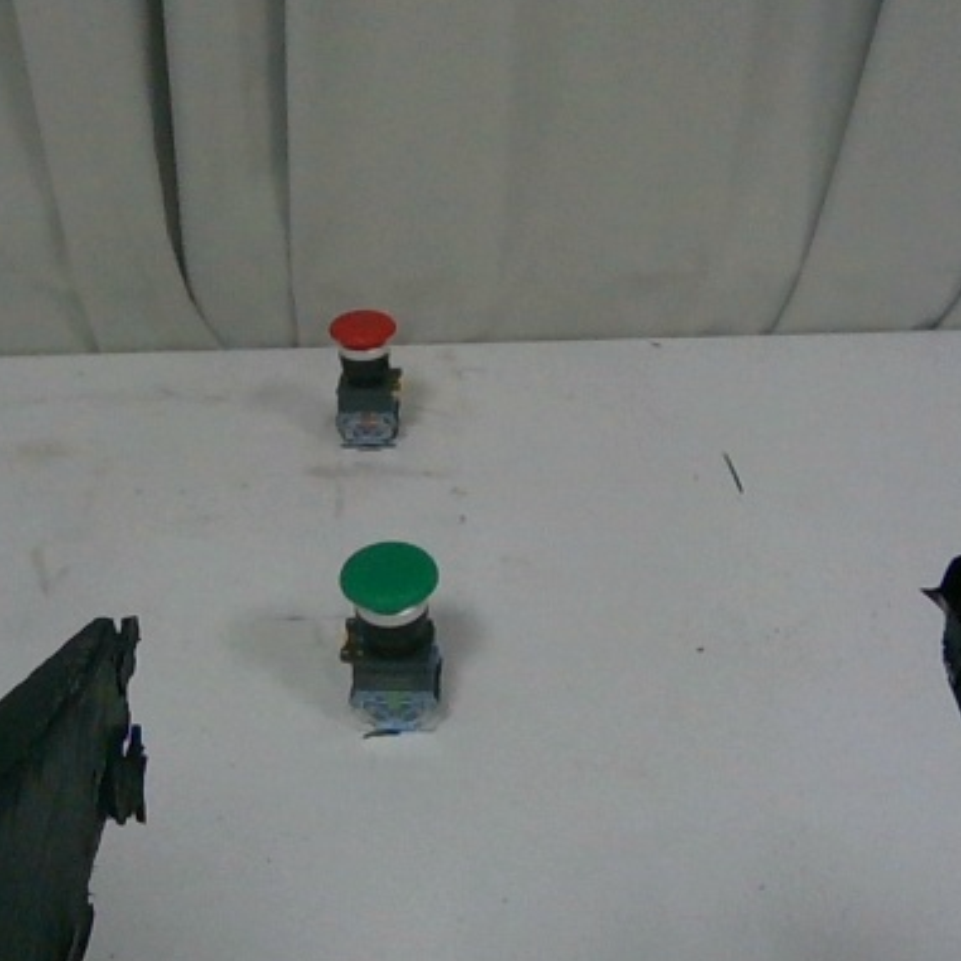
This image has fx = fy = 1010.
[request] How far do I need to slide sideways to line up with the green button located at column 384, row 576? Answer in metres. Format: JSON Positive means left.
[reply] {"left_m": 0.021}
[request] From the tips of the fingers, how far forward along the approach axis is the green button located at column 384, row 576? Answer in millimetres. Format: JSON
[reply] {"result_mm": 223}
